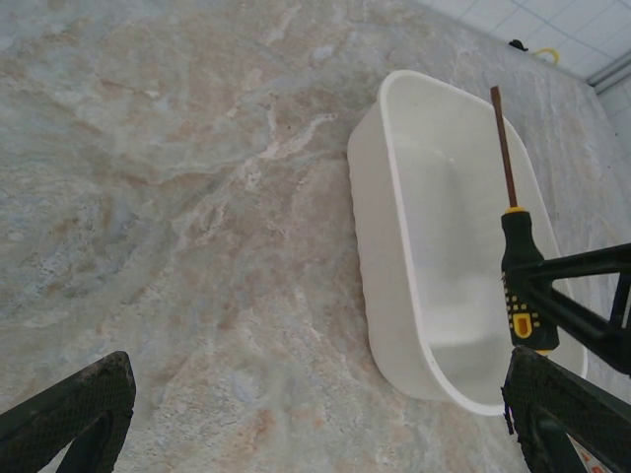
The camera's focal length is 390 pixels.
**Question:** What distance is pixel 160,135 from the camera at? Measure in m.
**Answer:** Approximately 0.249 m.

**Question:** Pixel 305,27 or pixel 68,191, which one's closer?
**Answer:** Pixel 68,191 is closer to the camera.

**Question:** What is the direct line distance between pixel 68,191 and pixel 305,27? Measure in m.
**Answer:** It comes to 0.260 m.

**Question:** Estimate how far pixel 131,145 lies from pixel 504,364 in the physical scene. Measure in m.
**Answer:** 0.317 m

